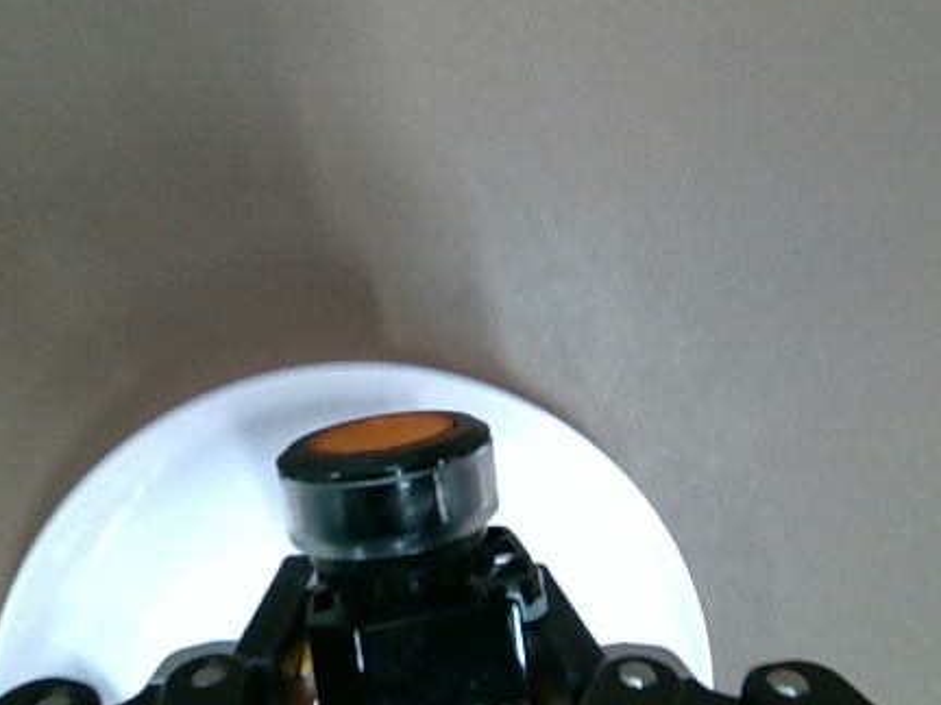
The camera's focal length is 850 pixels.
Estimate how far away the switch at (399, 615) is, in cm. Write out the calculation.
True span: about 3.4 cm
Edges: (307, 625), (524, 603)
Span in the image = sqrt((524 - 307)^2 + (625 - 603)^2) = 218 px
Depth = focal length * true span / span in the image = 850 * 3.4 / 218 = 13.3 cm
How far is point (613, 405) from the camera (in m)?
0.234
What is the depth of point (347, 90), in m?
0.221
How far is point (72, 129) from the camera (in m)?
0.215
